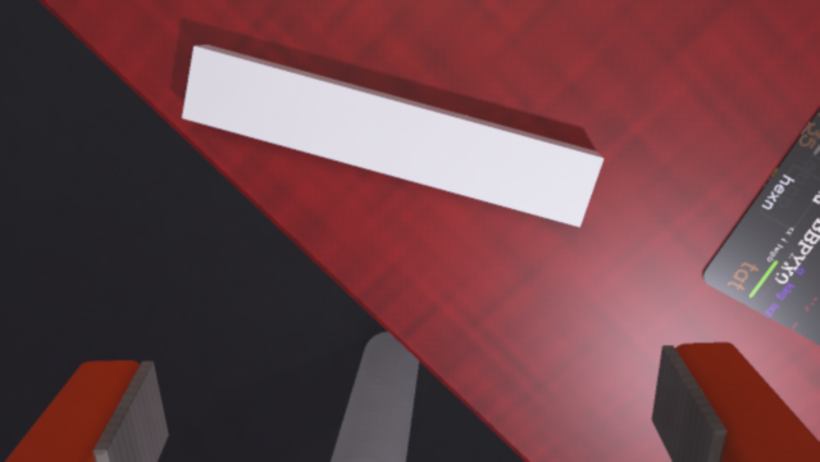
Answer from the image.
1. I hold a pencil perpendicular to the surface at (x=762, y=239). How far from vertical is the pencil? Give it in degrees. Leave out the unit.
0
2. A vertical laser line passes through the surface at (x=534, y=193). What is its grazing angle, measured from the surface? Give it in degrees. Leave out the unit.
90
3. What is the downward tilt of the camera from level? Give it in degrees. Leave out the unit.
73
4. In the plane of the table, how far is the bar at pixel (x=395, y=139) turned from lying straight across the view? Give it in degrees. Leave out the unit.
15
